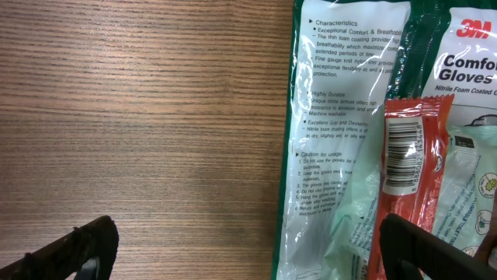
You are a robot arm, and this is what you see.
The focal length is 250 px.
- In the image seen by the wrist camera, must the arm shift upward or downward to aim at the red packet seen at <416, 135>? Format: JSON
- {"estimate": "up"}
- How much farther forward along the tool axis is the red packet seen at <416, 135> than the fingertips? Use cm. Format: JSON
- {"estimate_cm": 2.0}
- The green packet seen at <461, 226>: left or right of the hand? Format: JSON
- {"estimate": "right"}
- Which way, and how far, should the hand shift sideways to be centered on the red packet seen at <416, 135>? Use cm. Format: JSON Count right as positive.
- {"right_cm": 6.8}
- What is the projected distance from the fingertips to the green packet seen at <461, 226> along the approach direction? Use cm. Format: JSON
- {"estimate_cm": 2.4}
